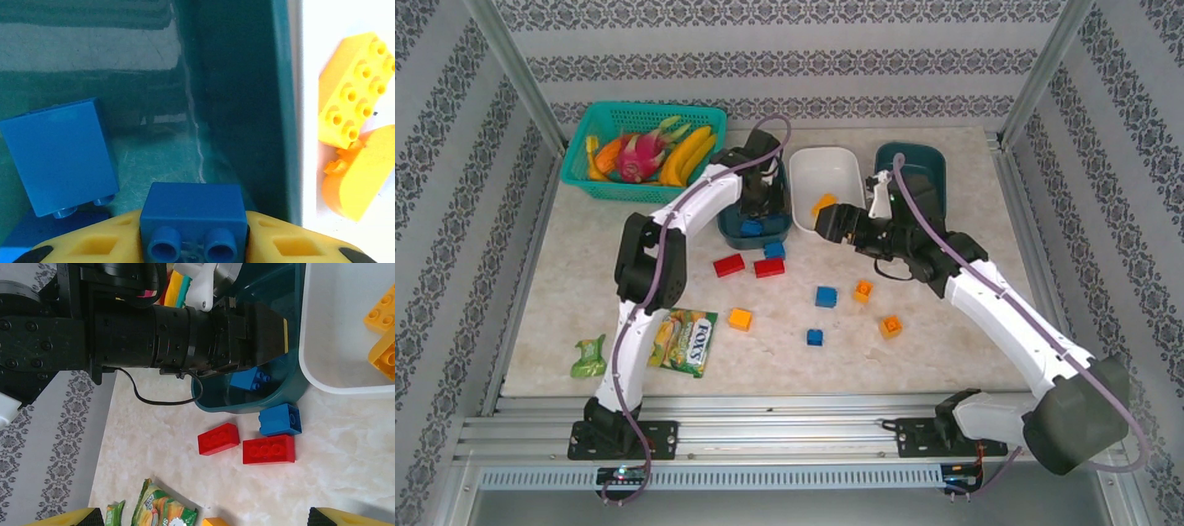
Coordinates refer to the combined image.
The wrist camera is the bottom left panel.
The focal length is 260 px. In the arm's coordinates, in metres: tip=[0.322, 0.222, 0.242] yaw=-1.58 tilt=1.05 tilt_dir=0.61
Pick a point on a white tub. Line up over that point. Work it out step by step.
White tub: at (322, 335)
Spot straight below the gripper: (374, 514)
Gap right in the image ~ -0.005 m
Gap up in the image ~ 0.187 m
Image right, in the arm's axes = (cos(yaw), sin(yaw)) = (cos(-1.58), sin(-1.58)) = (-0.009, -1.000)
Image up, in the arm's axes = (-sin(yaw), cos(yaw)) = (1.000, -0.009)
Move = gap right * image right + gap up * image up = -0.005 * (-0.009, -1.000) + 0.187 * (1.000, -0.009) = (0.187, 0.003) m
New position = tip + move = (0.322, 0.222) + (0.187, 0.003) = (0.509, 0.225) m
Length of the move = sqrt(0.187**2 + 0.003**2) = 0.187 m
Lined up already (within 0.02 m)? 0.187 >= 0.02, so no
